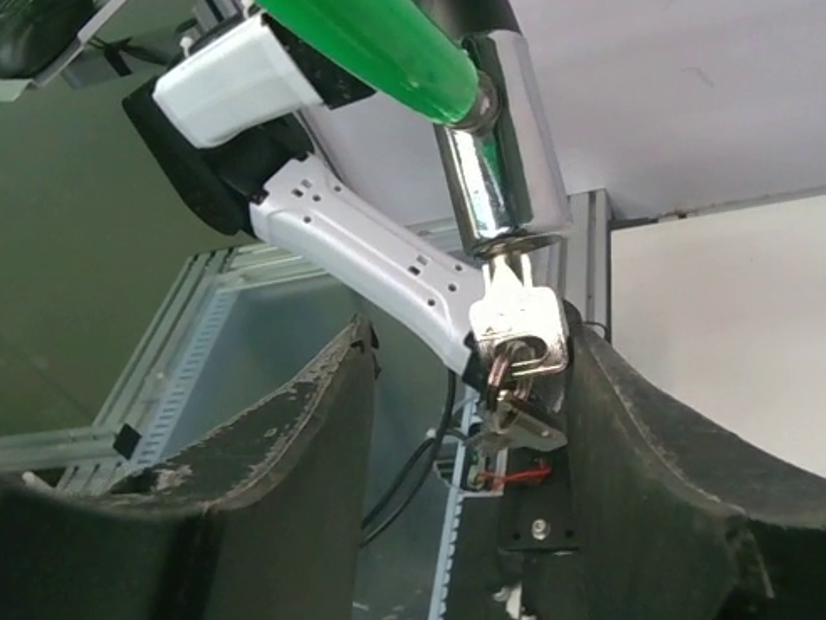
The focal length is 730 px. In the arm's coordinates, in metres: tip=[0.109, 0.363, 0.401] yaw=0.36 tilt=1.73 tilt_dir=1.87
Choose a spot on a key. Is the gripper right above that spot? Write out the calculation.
Key: at (526, 331)
Going straight down, the gripper lands: below the picture
Offset right in the picture ≈ 0.015 m
Offset up in the picture ≈ -0.011 m (as if seen from straight overhead; perspective puts the point's pixel above the landing spot)
Picture right, in the arm's axes = (cos(yaw), sin(yaw)) = (cos(0.36), sin(0.36)) = (0.936, 0.352)
Picture up, in the arm's axes = (-sin(yaw), cos(yaw)) = (-0.352, 0.936)
Move = offset right × picture right + offset up × picture up = 0.015 × (0.936, 0.352) + (-0.011) × (-0.352, 0.936) = (0.018, -0.005) m
New position = tip + move = (0.109, 0.363) + (0.018, -0.005) = (0.127, 0.358) m
Length of the move = √(0.018² + (-0.005)²) = 0.019 m
Lined up (within 0.02 m)? 0.019 < 0.02, so yes
